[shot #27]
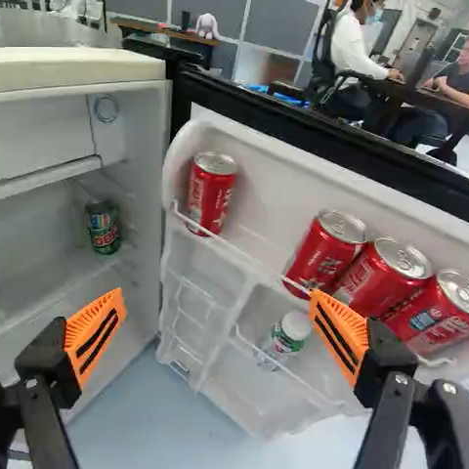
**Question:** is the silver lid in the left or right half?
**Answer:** right

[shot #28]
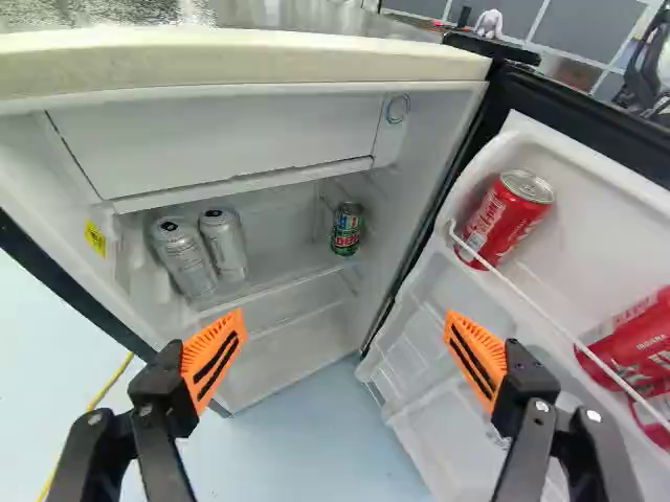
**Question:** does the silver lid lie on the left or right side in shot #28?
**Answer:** right

